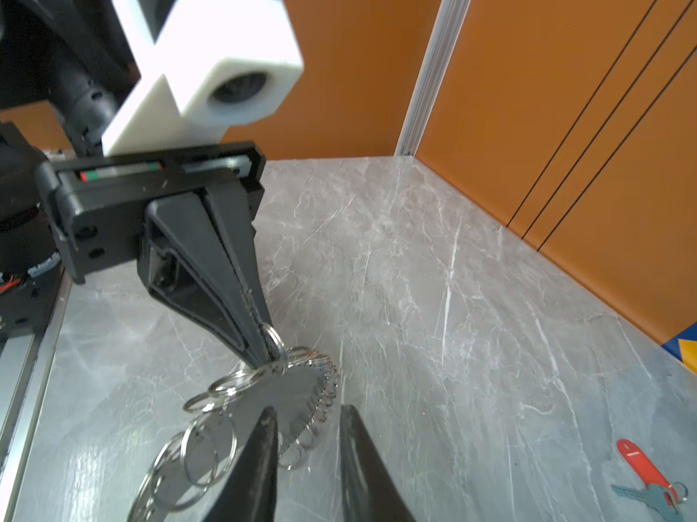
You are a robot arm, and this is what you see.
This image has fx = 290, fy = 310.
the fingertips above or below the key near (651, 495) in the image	Above
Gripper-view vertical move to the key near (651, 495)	Down
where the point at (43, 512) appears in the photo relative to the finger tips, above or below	Below
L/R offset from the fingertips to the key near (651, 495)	Right: 305 mm
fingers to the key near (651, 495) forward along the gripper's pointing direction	76 mm
